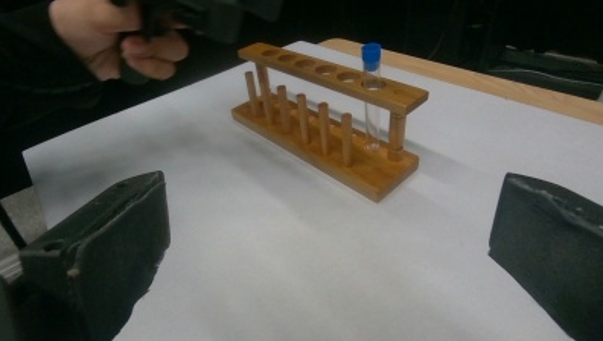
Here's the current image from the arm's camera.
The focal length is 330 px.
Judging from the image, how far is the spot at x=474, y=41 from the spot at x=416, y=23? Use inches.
11.9
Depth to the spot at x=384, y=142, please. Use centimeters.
34.8
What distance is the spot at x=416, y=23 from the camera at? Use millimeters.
1493
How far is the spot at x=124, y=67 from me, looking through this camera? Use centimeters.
31.4
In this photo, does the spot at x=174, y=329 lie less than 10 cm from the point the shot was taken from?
no
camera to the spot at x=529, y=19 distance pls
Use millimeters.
1834
